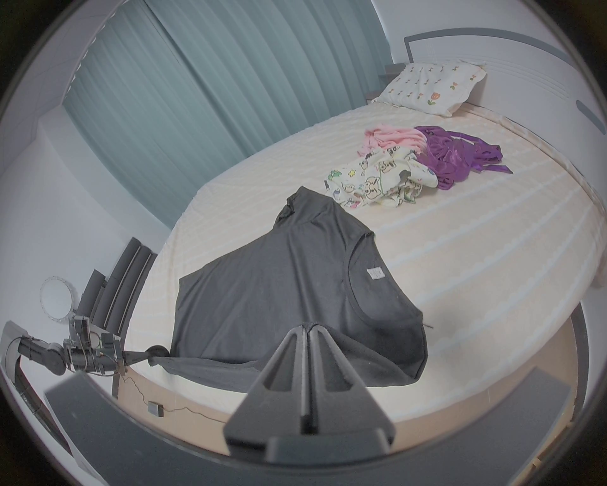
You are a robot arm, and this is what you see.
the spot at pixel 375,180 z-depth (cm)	32.6
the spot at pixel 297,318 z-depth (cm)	27.6
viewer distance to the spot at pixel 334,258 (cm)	31.8
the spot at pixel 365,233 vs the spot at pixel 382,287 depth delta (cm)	5.8
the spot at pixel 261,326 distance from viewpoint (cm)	29.3
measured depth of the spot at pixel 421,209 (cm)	29.9
